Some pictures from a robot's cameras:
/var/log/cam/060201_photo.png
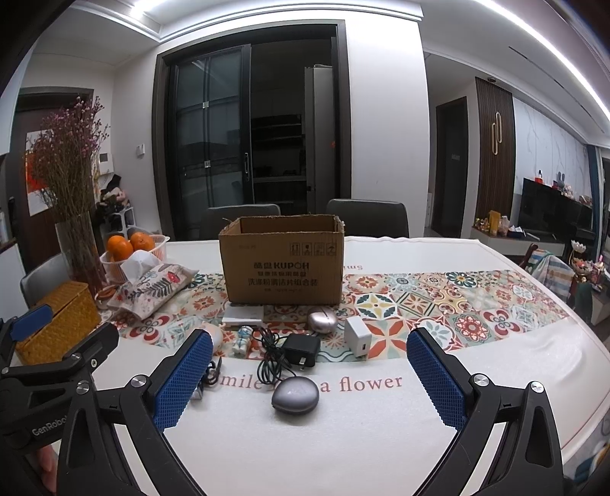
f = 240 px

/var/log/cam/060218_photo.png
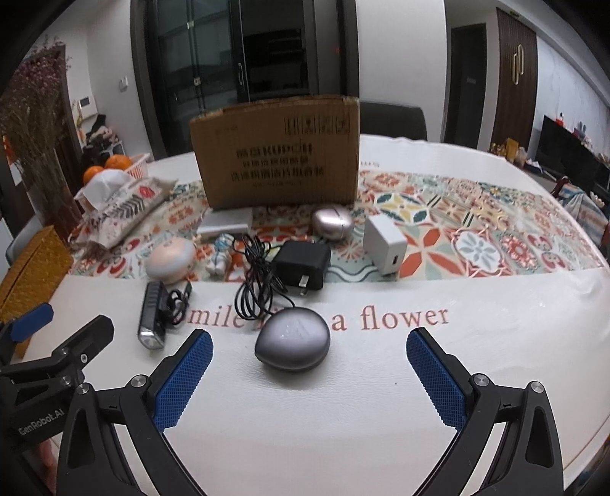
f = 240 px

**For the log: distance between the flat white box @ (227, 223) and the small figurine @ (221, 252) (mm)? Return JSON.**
{"estimate_mm": 61}

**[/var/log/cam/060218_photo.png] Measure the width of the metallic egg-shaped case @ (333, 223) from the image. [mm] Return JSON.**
{"estimate_mm": 48}

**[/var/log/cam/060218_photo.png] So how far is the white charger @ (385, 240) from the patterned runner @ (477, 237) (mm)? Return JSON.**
{"estimate_mm": 181}

